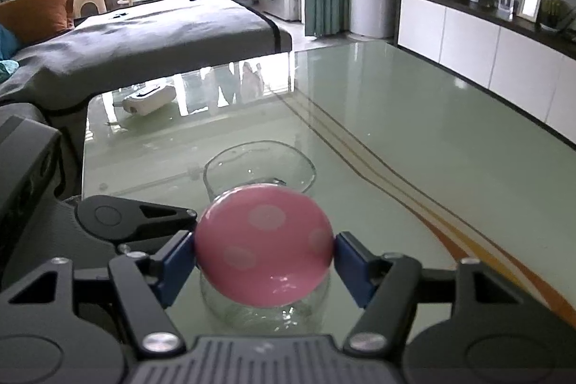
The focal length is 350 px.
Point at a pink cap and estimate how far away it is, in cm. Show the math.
Location: (263, 245)
Opposite edges: (194, 245), (332, 245)
Size in pixels = 332 − 194 = 138 px
Real size ≈ 5.0 cm
Depth = focal length × real size / size in pixels = 350 × 5.0 / 138 = 12.7 cm
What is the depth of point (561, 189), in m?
0.347
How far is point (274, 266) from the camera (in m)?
0.115
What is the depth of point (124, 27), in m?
1.145
